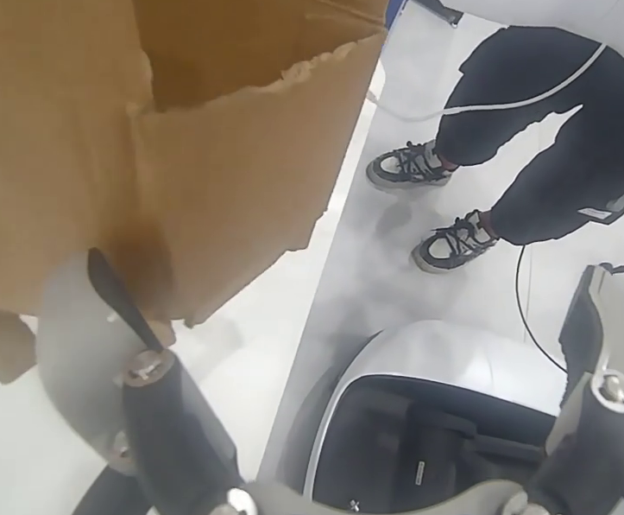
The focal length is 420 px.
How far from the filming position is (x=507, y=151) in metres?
1.505

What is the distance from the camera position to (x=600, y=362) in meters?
0.078

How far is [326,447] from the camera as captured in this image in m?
0.750

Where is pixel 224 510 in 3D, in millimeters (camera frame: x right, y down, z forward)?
(-13, 38, 64)

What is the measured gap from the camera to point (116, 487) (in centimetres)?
8.5

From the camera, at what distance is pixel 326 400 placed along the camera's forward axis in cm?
84.2

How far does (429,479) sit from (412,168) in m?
0.853

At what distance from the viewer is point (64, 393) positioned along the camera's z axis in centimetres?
8.5

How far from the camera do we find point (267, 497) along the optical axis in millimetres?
68

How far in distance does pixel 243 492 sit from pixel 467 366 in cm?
76.2

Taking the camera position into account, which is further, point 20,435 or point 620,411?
point 20,435

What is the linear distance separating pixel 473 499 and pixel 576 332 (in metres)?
0.059

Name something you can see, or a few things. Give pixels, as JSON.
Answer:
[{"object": "carton", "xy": [64, 54]}]

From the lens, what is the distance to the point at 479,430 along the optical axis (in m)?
0.767

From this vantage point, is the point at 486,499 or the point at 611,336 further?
the point at 611,336

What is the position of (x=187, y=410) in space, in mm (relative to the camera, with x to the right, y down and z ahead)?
(-23, 28, 81)

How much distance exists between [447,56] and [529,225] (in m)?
1.111

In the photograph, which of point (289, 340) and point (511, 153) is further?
point (511, 153)
